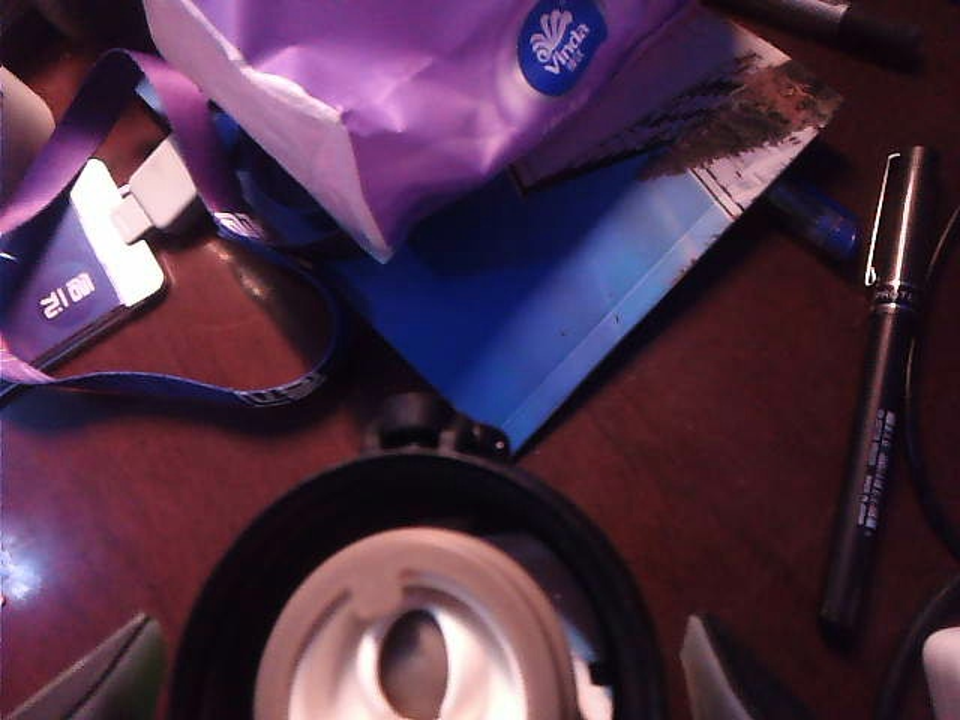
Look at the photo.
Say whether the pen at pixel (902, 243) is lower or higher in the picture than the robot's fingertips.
In the picture, the pen at pixel (902, 243) appears higher than the robot's fingertips.
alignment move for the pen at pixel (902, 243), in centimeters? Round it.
12 cm to the right and 1 cm up.
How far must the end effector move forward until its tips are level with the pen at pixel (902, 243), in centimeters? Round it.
The pen at pixel (902, 243): 12 cm.
